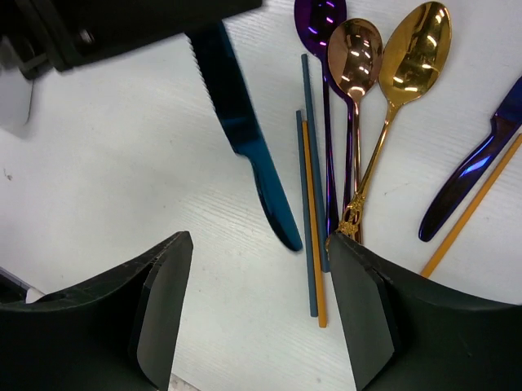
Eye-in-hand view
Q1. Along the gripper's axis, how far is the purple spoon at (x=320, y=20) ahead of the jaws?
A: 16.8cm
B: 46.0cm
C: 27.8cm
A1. A

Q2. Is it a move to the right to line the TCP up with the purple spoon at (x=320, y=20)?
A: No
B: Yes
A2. B

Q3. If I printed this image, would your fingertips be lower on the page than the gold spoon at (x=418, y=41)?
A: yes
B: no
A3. A

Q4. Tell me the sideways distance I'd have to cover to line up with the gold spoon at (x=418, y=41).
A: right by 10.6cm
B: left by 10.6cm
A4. A

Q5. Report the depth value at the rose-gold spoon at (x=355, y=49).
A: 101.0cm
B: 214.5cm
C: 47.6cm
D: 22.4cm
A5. D

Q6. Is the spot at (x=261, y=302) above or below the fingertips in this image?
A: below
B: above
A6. A

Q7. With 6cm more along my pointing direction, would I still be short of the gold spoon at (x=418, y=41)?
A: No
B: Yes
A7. B

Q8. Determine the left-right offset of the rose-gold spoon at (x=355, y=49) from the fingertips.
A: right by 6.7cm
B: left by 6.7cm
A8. A

